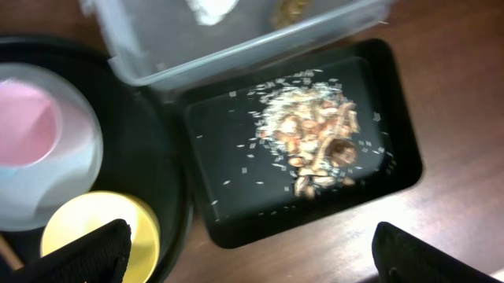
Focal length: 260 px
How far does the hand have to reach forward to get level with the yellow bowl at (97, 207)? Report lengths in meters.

around 0.145 meters

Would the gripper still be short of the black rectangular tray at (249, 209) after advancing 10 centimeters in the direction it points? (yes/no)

yes

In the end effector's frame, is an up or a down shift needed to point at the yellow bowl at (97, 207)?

down

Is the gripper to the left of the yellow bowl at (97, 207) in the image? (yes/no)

no

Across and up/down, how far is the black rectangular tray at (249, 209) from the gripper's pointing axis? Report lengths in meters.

left 0.002 meters / down 0.146 meters

